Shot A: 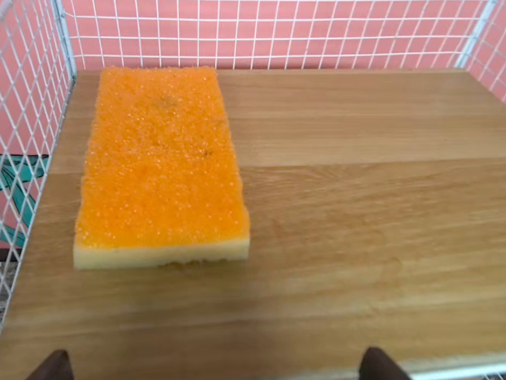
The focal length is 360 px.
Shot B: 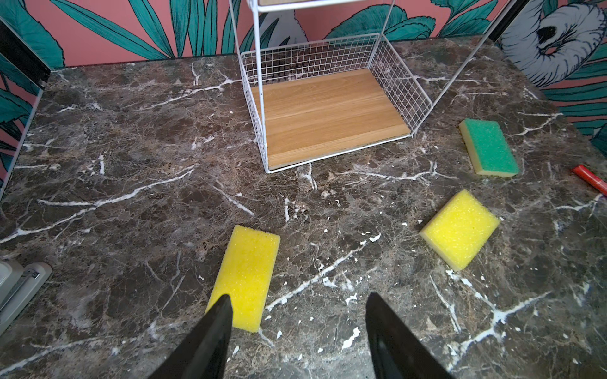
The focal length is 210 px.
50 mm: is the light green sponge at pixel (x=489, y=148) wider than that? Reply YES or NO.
YES.
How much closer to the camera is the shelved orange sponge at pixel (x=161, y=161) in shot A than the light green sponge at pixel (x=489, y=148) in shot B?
252 mm.
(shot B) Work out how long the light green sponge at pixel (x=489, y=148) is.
119 mm.
